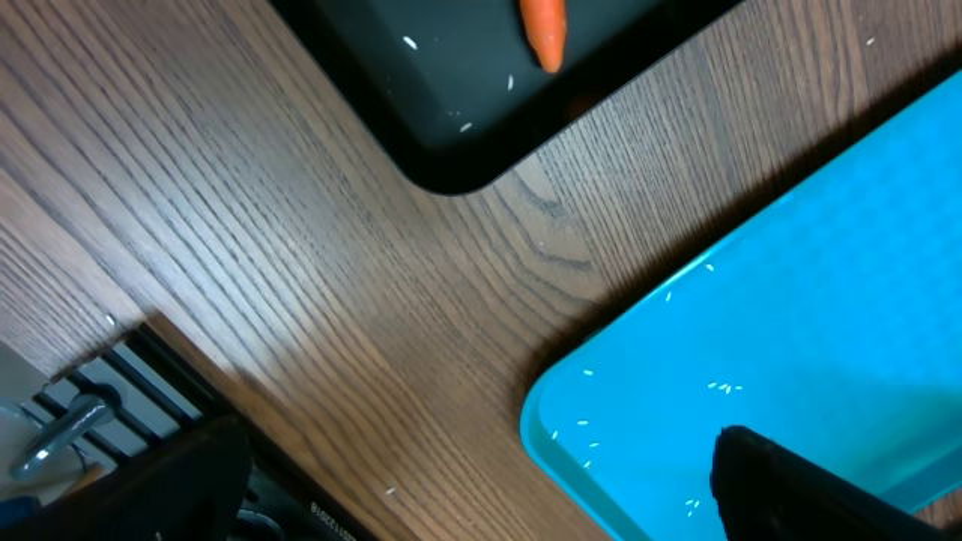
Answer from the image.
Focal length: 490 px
In the wrist camera image, does the gripper need to move up or down to point straight at the black tray @ (423,90)? Answer in a sentence. Answer: In this camera frame, the fingers aim at the black tray @ (423,90) once they move up.
Distance and direction, both horizontal and vertical, from the gripper's aim to the carrot @ (538,29)? (in m) Answer in a sentence. Answer: Pointing the fingers straight at the carrot @ (538,29) calls for a shift of 0.023 m right and 0.074 m up.
how far ahead along the gripper direction is the black tray @ (423,90)
(in m) Answer in a sentence. Answer: The approach-axis offset between the TCP and the black tray @ (423,90) is 0.151 m.
Should the end effector go left or right so it's aligned with the teal tray @ (806,316)? Answer in a sentence. Answer: The teal tray @ (806,316) lies to the gripper's right.
In the direction the gripper is pointing, how far off is the teal tray @ (806,316)? (in m) Answer in a sentence. Answer: The forward offset of the teal tray @ (806,316) from the gripper's fingertips along the approach axis is 0.177 m.
gripper has to go left to reach the black tray @ (423,90)? Reply YES or NO. Answer: YES
